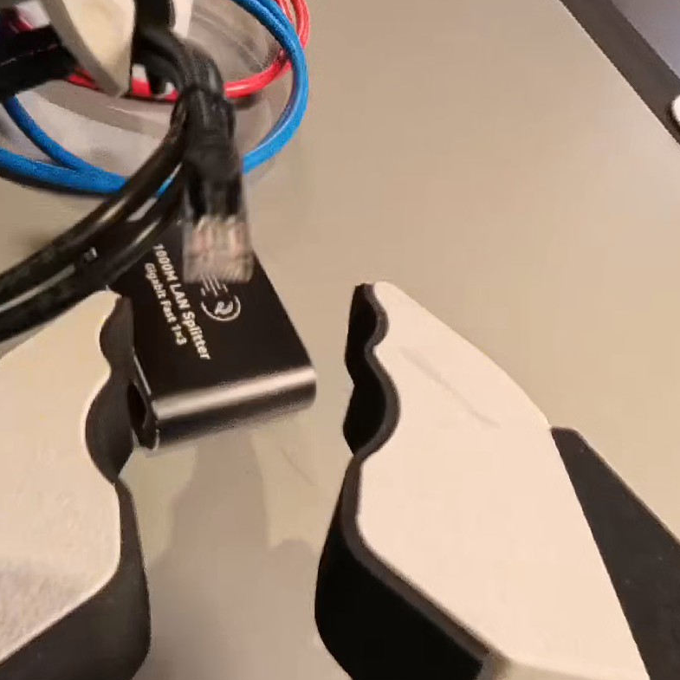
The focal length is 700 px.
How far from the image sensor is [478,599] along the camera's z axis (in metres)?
0.072

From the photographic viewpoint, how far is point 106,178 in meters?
0.234

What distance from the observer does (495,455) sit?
91 mm

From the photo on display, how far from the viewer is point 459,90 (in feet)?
1.209

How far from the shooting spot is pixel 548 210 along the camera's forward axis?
33.3 cm
